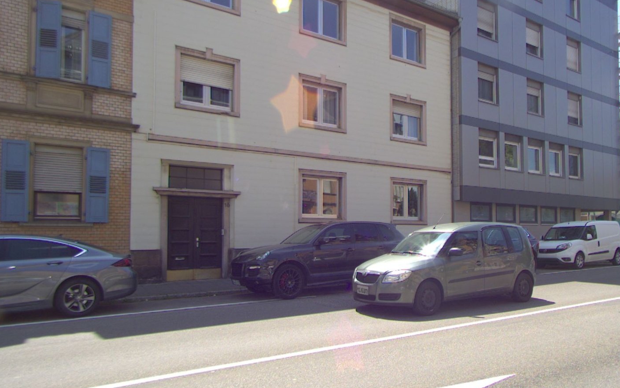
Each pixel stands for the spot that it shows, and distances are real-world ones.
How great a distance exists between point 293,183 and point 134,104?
5046 mm

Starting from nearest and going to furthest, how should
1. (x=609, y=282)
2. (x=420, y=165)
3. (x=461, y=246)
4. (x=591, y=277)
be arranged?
(x=461, y=246) < (x=609, y=282) < (x=591, y=277) < (x=420, y=165)

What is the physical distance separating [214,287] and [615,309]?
337 inches

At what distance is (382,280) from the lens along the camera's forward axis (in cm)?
774

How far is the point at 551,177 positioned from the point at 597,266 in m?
6.76

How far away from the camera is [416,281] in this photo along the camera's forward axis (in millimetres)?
7329

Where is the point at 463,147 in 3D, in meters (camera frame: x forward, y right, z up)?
(17.82, 6.42, 1.84)

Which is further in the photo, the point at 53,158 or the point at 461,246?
the point at 53,158

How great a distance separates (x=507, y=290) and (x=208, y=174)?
32.0 ft

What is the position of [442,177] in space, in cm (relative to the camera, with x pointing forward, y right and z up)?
(1767, 549, 64)

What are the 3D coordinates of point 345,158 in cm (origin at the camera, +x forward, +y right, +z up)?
(1531, 128, 120)

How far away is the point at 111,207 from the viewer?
37.9 feet

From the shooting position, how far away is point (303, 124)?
14523 mm

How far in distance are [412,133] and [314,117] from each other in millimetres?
4807

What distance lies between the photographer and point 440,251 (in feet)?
25.8

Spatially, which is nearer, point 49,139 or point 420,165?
point 49,139

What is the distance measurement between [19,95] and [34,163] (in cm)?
153

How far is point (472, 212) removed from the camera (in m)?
18.5

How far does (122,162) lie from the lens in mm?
11795

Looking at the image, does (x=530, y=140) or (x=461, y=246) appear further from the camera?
(x=530, y=140)

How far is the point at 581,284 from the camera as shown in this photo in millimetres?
10354

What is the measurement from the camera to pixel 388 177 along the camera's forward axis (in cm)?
1626

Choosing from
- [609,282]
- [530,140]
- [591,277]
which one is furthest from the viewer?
[530,140]
